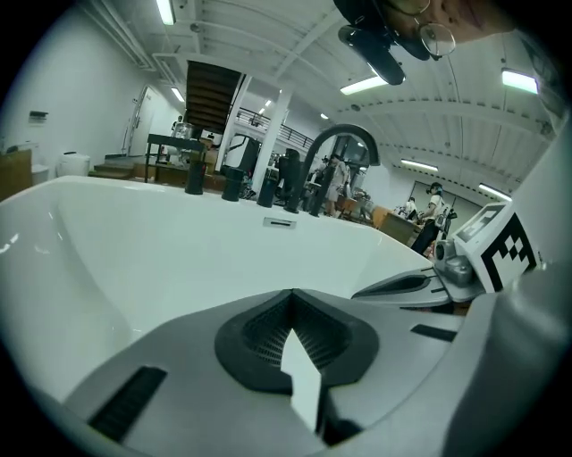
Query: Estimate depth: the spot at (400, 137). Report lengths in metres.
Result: It's about 2.567 m away.
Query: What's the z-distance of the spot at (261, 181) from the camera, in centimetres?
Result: 285.2 cm from the camera.
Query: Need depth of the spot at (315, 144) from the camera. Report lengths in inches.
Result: That's 14.3 in.
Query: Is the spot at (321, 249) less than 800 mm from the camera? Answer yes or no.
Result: Yes.
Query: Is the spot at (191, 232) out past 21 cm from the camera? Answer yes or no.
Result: Yes.
